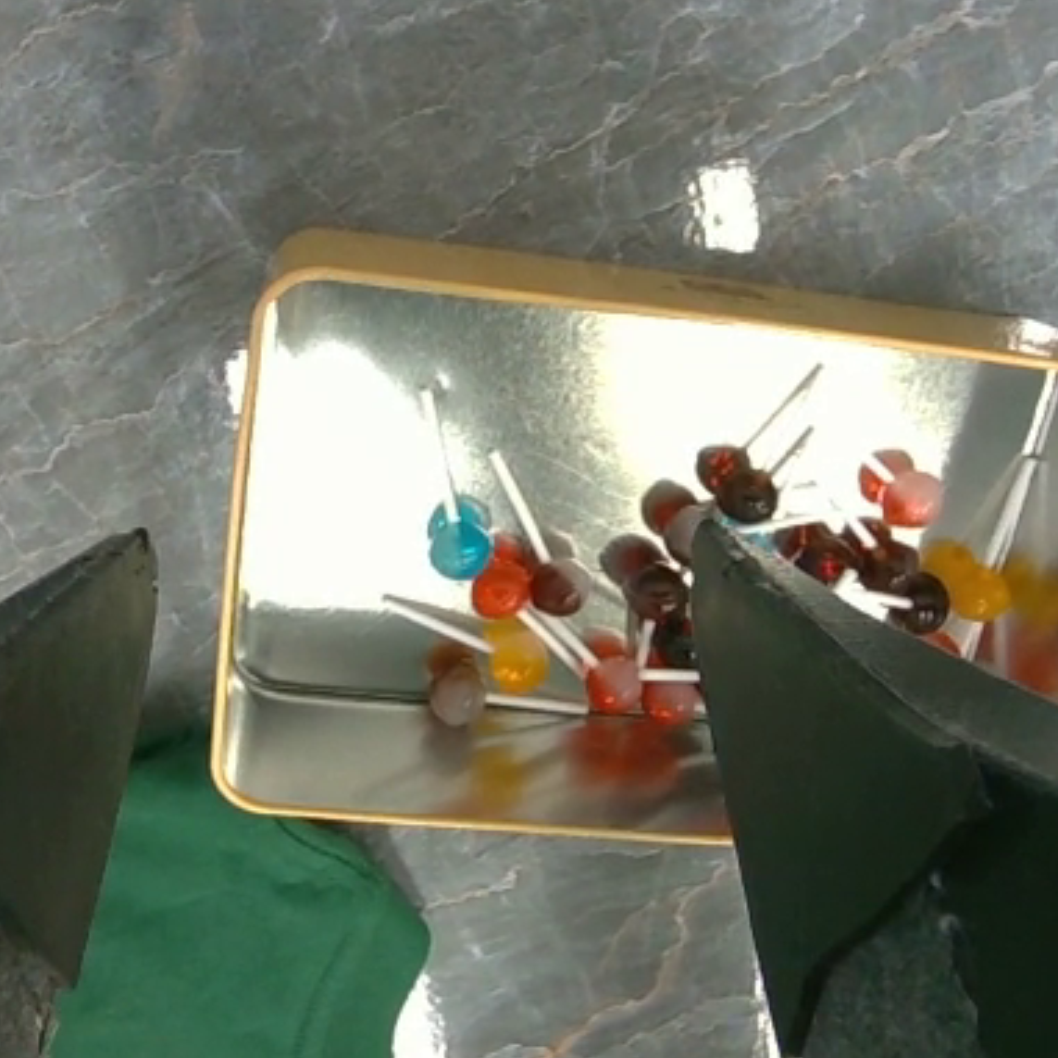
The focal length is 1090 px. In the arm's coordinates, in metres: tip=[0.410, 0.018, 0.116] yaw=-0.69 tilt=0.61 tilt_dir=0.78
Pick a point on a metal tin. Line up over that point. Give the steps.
Metal tin: pixel (598, 373)
Where the gripper would land: (394, 375)
Error right in the picture ≈ 0.047 m
Error up in the picture ≈ 0.000 m
Picture right, in the arm's axes = (cos(yaw), sin(yaw)) = (cos(-0.69), sin(-0.69)) = (0.771, -0.637)
Picture up, in the arm's axes = (-sin(yaw), cos(yaw)) = (0.637, 0.771)
Move = error right * picture right + error up * picture up = 0.047 * (0.771, -0.637) + 0.000 * (0.637, 0.771) = (0.036, -0.030) m
Target = tip + move = (0.410, 0.018) + (0.036, -0.030) = (0.446, -0.012) m
Distance to move = sqrt(0.036^2 + (-0.030)^2) = 0.047 m
Lined up before moving (within 0.02 m)? 0.047 >= 0.02, so no
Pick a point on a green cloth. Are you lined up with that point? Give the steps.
Green cloth: pixel (254, 953)
Where the gripper would land: (394, 375)
Error right in the picture ≈ -0.038 m
Error up in the picture ≈ -0.141 m
Picture right, in the arm's axes = (cos(yaw), sin(yaw)) = (cos(-0.69), sin(-0.69)) = (0.771, -0.637)
Picture up, in the arm's axes = (-sin(yaw), cos(yaw)) = (0.637, 0.771)
Move = error right * picture right + error up * picture up = -0.038 * (0.771, -0.637) + (-0.141) * (0.637, 0.771) = (-0.119, -0.085) m
Target = tip + move = (0.410, 0.018) + (-0.119, -0.085) = (0.291, -0.067) m
Distance to move = sqrt((-0.119)^2 + (-0.085)^2) = 0.146 m
Lined up (within 0.02 m)? 0.146 >= 0.02, so no
